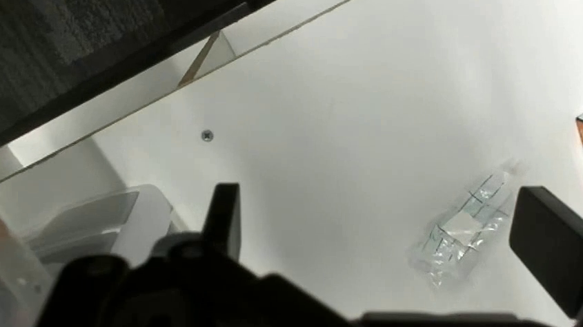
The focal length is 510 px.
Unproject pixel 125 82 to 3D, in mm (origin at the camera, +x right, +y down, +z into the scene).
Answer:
(-201, -99, 610)

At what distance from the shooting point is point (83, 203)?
332 mm

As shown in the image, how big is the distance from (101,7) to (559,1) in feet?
3.10

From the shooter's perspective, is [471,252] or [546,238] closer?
[546,238]

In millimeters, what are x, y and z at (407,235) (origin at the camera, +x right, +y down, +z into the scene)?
(81, 51, 357)

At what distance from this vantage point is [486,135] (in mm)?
337

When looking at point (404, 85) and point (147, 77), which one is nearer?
point (404, 85)

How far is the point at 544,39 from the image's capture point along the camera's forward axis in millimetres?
318

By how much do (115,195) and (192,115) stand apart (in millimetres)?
73

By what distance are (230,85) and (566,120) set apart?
22.1 centimetres

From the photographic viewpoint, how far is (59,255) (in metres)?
0.27

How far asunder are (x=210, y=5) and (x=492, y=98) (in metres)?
0.84

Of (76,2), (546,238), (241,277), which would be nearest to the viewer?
(241,277)

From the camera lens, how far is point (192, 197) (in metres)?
0.34

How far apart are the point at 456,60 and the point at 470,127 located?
1.80 inches

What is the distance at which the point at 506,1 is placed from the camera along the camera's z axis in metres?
0.31

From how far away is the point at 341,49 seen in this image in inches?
12.23

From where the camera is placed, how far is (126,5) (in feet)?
3.43

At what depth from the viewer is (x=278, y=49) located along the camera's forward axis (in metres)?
0.31

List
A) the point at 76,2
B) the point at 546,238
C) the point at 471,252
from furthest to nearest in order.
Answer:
the point at 76,2, the point at 471,252, the point at 546,238

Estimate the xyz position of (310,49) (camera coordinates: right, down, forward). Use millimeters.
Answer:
(12, -70, 309)

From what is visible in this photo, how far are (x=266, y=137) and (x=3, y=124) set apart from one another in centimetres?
101.1

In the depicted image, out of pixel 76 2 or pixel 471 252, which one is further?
pixel 76 2
